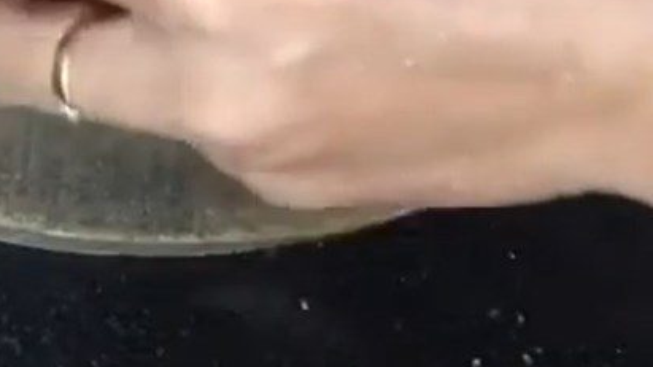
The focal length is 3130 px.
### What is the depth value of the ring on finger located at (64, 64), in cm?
55.7 cm

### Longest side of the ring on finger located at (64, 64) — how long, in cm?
2.0 cm

